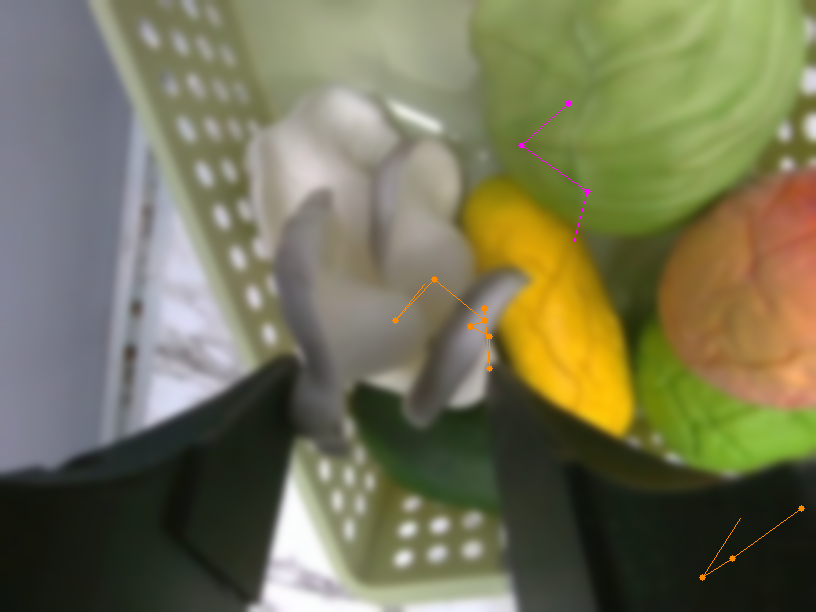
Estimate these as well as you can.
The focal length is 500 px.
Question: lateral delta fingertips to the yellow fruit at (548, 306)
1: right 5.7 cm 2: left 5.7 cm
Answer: 1

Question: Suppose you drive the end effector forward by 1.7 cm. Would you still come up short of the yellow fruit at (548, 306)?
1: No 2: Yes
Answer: 2

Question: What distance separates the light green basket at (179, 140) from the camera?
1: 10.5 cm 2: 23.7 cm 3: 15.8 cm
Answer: 3

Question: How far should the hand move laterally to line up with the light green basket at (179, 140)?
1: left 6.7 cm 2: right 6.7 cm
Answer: 1

